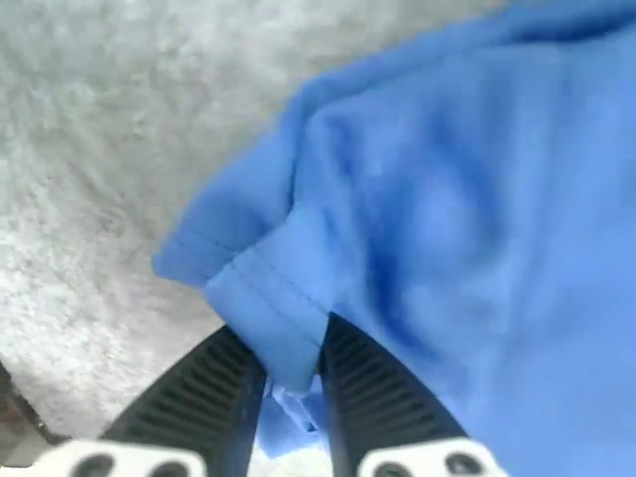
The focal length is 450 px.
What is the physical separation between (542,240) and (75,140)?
11.8cm

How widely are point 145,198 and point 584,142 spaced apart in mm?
108

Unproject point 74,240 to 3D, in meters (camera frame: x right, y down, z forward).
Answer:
(-0.076, 0.001, 0.134)

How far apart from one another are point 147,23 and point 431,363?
11.5cm

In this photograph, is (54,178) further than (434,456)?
Yes

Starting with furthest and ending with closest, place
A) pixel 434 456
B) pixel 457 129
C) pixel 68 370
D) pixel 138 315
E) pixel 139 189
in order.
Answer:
pixel 68 370 → pixel 138 315 → pixel 139 189 → pixel 457 129 → pixel 434 456

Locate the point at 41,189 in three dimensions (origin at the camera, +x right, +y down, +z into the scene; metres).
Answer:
(-0.079, -0.014, 0.124)

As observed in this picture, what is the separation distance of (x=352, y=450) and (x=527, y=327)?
0.225 feet

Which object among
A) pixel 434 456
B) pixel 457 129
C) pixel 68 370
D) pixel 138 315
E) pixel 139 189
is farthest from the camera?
pixel 68 370

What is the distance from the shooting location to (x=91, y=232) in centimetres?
13.2

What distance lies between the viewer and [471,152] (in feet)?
0.319

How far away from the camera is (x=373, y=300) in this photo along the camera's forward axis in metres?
0.124

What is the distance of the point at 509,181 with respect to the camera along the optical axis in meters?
0.099

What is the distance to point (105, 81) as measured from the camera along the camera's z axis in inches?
4.08

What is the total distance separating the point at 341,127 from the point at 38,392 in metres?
0.173

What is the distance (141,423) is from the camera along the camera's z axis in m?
0.083

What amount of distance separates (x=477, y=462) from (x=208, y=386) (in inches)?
2.12

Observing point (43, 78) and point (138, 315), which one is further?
point (138, 315)

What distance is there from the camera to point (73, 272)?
14.2 cm

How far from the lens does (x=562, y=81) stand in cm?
8.8

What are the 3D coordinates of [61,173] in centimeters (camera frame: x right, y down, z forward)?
(-7.1, -1.8, 12.0)

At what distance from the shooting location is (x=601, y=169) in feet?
0.316

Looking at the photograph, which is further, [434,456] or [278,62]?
[278,62]
